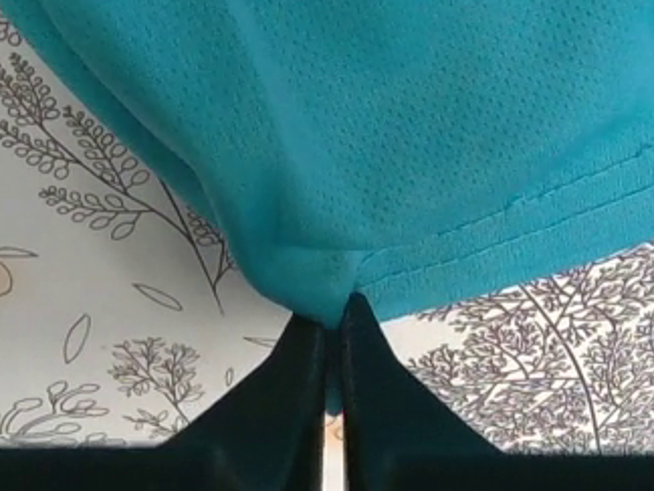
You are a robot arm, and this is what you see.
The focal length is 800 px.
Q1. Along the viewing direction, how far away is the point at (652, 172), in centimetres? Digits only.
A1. 14.4

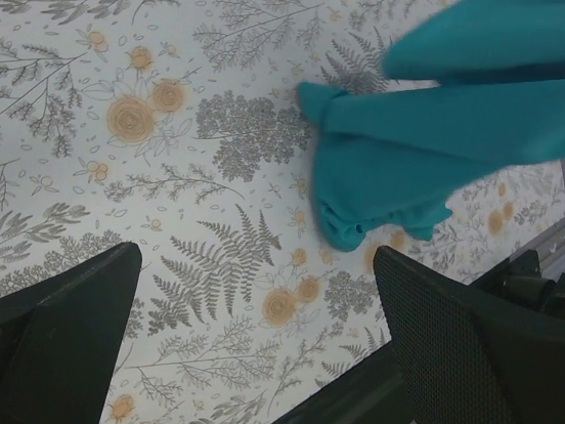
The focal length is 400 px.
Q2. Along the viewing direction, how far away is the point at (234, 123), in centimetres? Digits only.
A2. 39.1

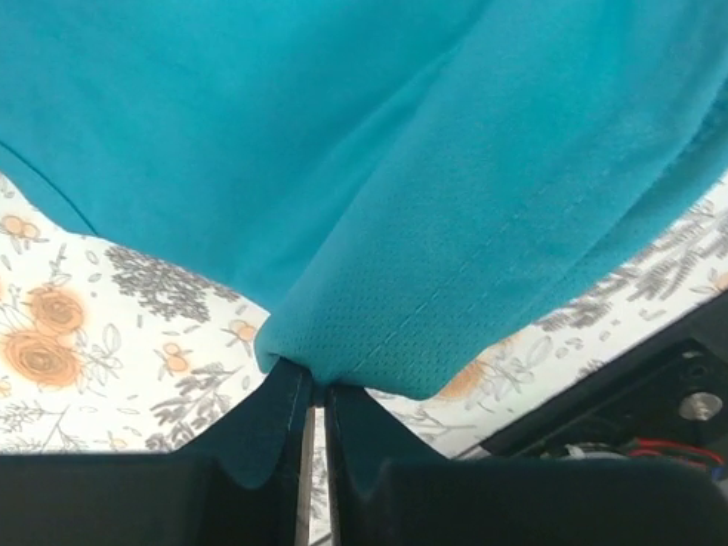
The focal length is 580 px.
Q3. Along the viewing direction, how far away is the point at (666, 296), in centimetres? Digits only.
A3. 27.4

